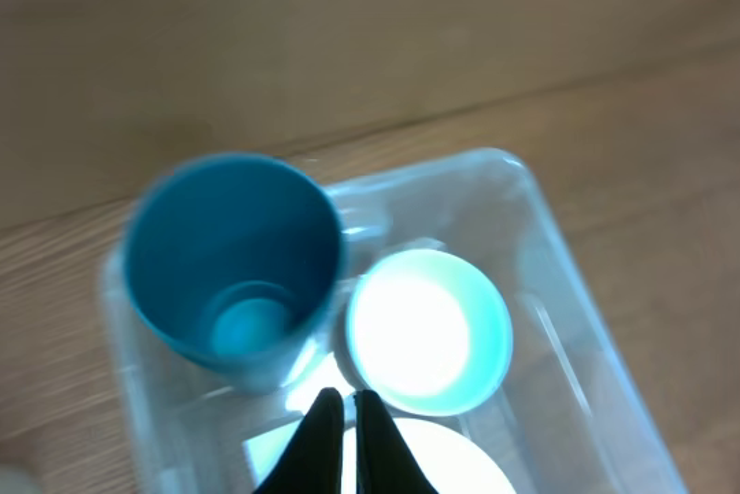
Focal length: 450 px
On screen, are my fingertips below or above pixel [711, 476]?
Above.
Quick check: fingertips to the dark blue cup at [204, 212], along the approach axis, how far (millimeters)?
Approx. 128mm.
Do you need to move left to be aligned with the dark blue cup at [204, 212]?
yes
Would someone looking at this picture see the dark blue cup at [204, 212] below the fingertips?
No.
